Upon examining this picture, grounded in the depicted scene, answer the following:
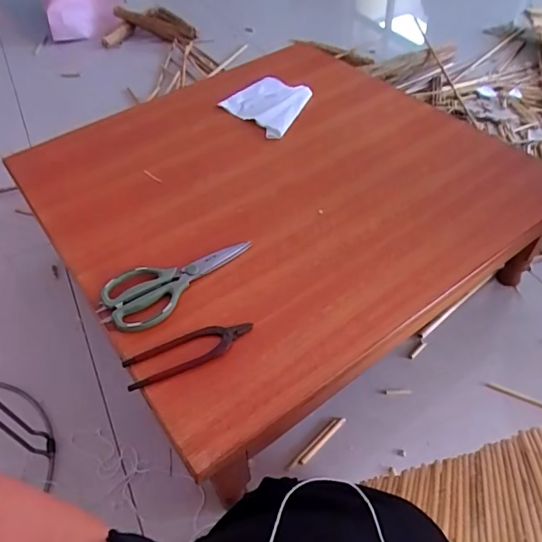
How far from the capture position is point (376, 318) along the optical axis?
0.579m

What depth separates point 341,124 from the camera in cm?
86.8

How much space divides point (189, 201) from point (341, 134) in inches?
11.99

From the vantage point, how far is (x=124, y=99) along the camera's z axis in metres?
1.825

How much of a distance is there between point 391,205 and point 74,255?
485mm

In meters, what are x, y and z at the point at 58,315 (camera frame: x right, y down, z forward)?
(-0.430, 0.090, 0.950)

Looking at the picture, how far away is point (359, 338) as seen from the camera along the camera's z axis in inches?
22.03

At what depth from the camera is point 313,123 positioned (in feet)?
2.885

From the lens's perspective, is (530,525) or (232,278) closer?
(530,525)

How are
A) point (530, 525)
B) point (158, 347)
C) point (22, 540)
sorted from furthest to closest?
point (158, 347) → point (530, 525) → point (22, 540)

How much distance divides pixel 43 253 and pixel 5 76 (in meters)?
1.291

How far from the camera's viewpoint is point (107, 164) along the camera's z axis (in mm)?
806

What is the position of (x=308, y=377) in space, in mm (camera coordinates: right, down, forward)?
(43, 121, 531)

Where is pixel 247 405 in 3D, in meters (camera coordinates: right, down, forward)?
(-0.026, 0.149, 0.518)

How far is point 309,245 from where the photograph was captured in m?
0.677

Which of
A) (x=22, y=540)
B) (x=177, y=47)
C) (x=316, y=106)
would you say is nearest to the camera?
(x=22, y=540)

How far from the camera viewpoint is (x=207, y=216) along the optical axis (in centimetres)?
72.8

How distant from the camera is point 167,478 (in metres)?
0.695

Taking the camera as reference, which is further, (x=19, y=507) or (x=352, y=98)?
(x=352, y=98)

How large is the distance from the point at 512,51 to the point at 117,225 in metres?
1.397

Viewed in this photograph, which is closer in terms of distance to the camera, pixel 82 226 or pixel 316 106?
pixel 82 226

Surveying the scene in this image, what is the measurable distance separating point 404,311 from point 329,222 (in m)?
0.188

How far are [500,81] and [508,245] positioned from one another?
3.084ft
